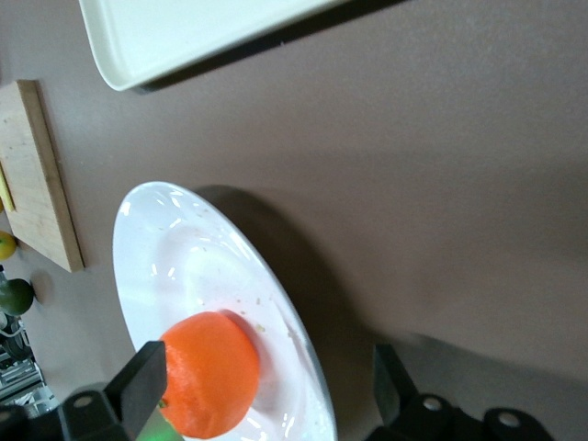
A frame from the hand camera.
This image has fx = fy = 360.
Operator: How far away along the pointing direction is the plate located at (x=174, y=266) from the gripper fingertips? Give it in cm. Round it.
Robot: The plate located at (x=174, y=266) is 9 centimeters ahead.
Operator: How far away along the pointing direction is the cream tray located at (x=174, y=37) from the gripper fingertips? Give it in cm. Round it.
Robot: The cream tray located at (x=174, y=37) is 5 centimeters ahead.
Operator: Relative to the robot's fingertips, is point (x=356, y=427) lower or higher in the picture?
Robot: In the picture, point (x=356, y=427) appears lower than the robot's fingertips.
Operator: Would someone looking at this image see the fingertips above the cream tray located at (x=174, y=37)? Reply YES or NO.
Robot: NO.
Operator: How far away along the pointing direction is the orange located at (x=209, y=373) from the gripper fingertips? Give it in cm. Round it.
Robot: The orange located at (x=209, y=373) is 3 centimeters ahead.
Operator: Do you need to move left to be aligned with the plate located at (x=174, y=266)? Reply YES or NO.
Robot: YES
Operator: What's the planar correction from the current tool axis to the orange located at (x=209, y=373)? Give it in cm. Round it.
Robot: To line the gripper up with the orange located at (x=209, y=373) in its own frame, it should move 4 centimeters to the left and 3 centimeters down.
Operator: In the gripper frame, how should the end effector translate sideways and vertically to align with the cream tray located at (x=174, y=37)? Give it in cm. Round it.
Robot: To center the cream tray located at (x=174, y=37) on the tool axis, the gripper moves 6 centimeters to the left and 16 centimeters up.
